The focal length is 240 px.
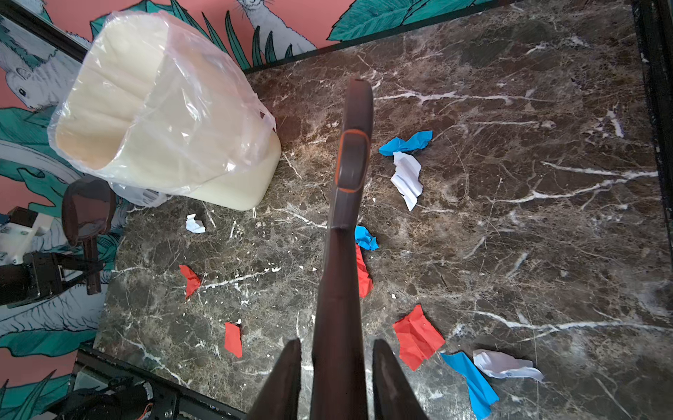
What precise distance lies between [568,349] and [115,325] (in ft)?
3.073

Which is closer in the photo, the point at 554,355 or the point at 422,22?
the point at 554,355

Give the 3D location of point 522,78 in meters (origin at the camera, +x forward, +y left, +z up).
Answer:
(0.386, -0.294, 0.195)

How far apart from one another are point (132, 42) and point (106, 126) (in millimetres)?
130

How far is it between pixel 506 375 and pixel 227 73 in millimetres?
515

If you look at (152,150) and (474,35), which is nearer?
(152,150)

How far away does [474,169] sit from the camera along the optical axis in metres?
0.380

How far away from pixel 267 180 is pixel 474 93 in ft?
1.345

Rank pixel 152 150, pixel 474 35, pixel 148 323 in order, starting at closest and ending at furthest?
1. pixel 152 150
2. pixel 474 35
3. pixel 148 323

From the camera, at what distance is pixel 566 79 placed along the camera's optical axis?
0.362m

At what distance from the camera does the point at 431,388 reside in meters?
0.334

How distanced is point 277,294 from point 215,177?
231mm

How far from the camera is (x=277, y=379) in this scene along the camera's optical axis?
66mm

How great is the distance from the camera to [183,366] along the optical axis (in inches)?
19.72

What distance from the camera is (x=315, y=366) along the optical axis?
81mm

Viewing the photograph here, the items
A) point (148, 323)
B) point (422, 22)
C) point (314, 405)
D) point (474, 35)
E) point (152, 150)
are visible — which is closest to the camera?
point (314, 405)

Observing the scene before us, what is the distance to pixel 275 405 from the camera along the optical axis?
59 mm

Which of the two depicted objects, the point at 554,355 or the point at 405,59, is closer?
the point at 554,355

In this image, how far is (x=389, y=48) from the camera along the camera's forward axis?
0.488 meters

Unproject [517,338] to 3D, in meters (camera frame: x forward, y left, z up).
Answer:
(0.313, -0.241, -0.160)

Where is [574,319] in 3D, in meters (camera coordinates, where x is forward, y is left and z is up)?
(0.297, -0.300, -0.129)

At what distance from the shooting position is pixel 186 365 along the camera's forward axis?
1.636 feet

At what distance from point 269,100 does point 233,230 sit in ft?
1.000
